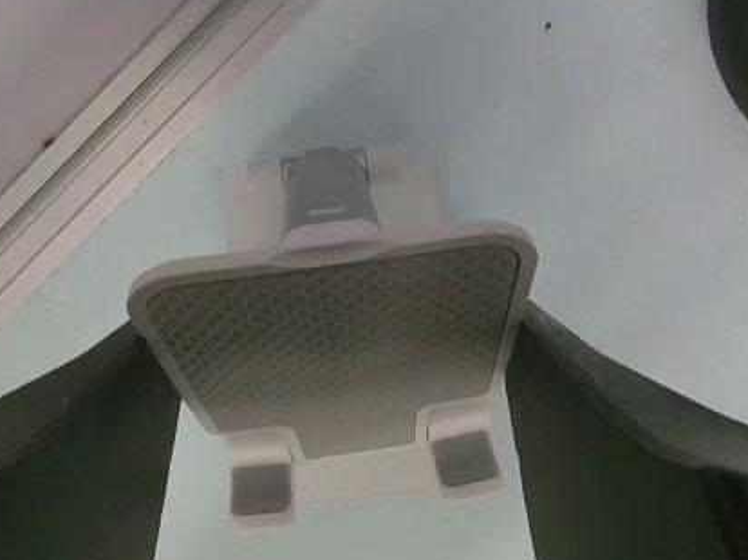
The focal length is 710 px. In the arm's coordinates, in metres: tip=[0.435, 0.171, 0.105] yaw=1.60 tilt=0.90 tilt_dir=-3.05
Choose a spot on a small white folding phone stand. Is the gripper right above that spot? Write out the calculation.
Small white folding phone stand: pixel (342, 344)
Spot straight below the gripper: (346, 299)
Error right in the picture ≈ 0.002 m
Error up in the picture ≈ -0.006 m
Picture right, in the arm's axes = (cos(yaw), sin(yaw)) = (cos(1.60), sin(1.60)) = (-0.029, 1.000)
Picture up, in the arm's axes = (-sin(yaw), cos(yaw)) = (-1.000, -0.029)
Move = error right × picture right + error up × picture up = 0.002 × (-0.029, 1.000) + (-0.006) × (-1.000, -0.029) = (0.006, 0.002) m
New position = tip + move = (0.435, 0.171) + (0.006, 0.002) = (0.441, 0.173) m
Length of the move = √(0.006² + 0.002²) = 0.006 m
Lined up (within 0.02 m)? 0.006 < 0.02, so yes
